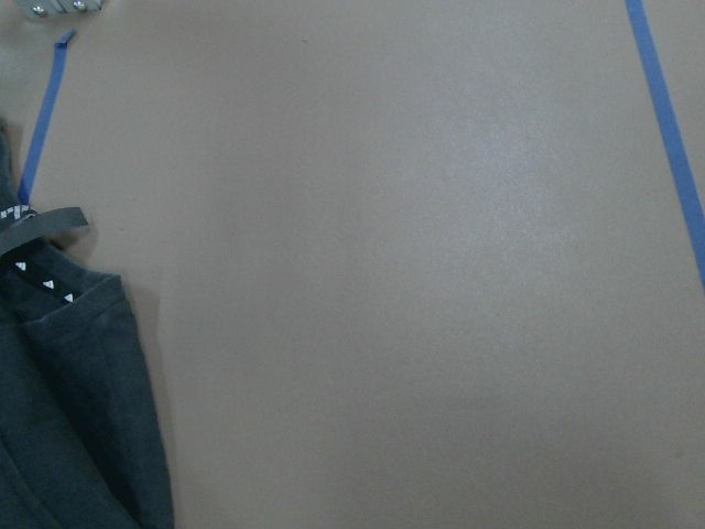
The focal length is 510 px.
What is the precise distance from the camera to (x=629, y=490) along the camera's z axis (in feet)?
0.743

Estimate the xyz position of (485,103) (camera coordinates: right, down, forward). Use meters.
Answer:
(0.081, -0.099, 0.314)

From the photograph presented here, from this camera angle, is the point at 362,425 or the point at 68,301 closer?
the point at 362,425

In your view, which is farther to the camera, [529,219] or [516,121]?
[516,121]

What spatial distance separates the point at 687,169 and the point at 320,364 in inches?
8.97

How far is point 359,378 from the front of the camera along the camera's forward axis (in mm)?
261

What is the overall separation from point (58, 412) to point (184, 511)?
0.281 ft

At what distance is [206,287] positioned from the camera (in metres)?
0.291

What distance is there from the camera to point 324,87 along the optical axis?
1.100ft

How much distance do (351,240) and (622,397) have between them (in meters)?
0.158

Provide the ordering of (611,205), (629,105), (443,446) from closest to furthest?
(443,446), (611,205), (629,105)

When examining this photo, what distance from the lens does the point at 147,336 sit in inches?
11.20

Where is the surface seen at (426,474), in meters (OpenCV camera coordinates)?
(0.034, 0.100, 0.240)

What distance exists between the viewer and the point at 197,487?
250 millimetres

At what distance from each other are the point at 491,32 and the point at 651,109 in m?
0.110

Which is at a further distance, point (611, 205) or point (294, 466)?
point (611, 205)

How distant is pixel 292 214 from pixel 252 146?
0.191 ft

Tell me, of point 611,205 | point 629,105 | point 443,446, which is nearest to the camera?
point 443,446

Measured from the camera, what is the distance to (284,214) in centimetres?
30.3

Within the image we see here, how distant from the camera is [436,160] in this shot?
303 millimetres

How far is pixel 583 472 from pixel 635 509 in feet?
0.082

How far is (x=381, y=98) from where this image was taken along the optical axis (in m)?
0.326

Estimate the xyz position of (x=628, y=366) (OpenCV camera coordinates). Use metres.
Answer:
(0.133, 0.050, 0.246)
